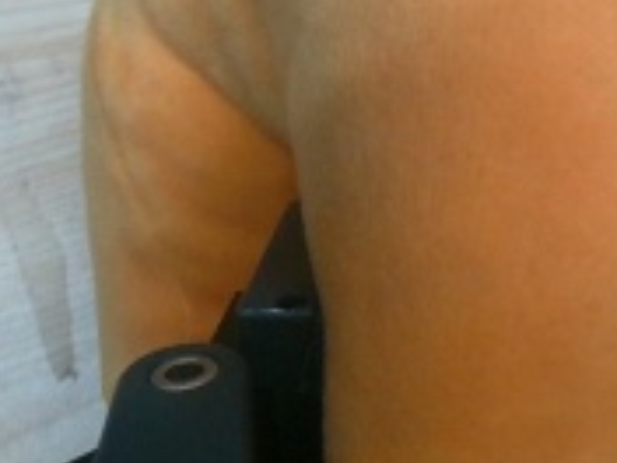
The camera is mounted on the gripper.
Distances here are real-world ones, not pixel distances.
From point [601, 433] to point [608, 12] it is 1.5 inches.
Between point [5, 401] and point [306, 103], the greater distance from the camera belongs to point [5, 401].
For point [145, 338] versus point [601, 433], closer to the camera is point [601, 433].
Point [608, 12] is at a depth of 2.5 inches.
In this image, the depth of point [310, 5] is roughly 2.9 inches.
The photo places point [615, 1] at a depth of 2.5 inches.
